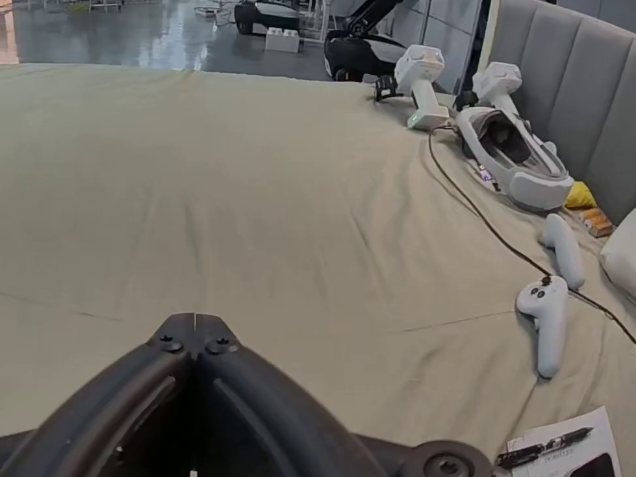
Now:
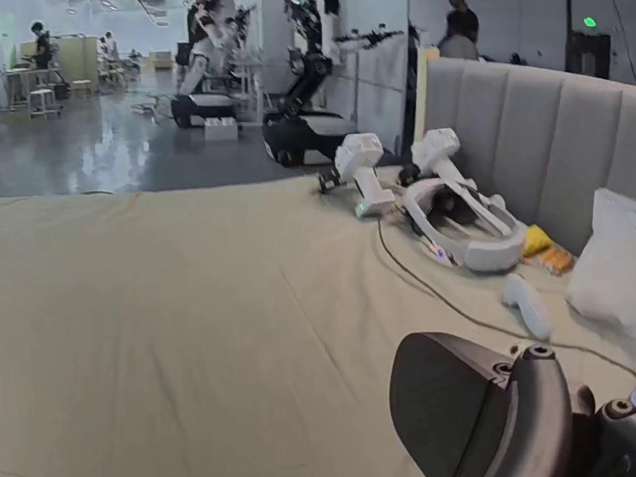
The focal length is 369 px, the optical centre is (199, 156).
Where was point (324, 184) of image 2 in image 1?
[380, 92]
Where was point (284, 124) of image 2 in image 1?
[347, 42]
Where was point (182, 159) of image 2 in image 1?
[240, 62]
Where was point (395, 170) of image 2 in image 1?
[453, 97]
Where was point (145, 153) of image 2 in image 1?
[203, 53]
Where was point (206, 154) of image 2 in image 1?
[264, 61]
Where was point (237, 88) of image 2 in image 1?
[304, 5]
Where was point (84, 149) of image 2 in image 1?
[141, 42]
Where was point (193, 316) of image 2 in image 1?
[232, 178]
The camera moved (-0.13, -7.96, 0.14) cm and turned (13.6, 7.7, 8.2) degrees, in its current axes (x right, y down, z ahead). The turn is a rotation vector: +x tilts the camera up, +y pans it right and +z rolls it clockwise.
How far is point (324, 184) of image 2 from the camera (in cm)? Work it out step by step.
Same point in image 1: (380, 92)
Lens distortion: too large to triangulate
Depth by eye ≈ 92.4 cm
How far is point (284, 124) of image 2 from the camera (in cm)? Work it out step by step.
Same point in image 1: (347, 42)
Lens distortion: too large to triangulate
Depth by eye ≈ 259.0 cm
